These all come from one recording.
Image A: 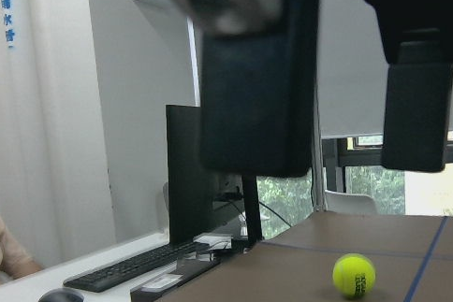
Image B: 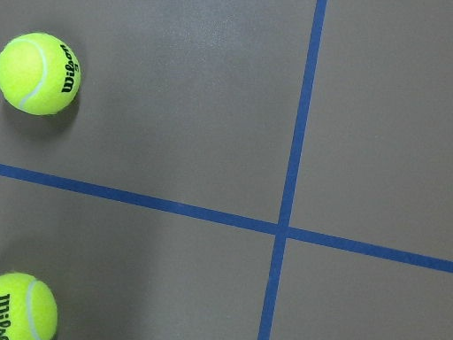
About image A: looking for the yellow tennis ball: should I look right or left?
right
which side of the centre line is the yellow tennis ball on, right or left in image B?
left
